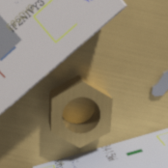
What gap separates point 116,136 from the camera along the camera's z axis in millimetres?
251

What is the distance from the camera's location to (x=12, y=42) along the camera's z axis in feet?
0.62

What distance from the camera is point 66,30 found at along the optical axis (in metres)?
0.19

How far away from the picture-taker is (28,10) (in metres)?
0.19

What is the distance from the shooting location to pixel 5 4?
0.18 metres

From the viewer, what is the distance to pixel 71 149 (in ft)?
0.81

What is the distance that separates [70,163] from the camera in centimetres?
23.9

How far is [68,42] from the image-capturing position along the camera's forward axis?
193mm
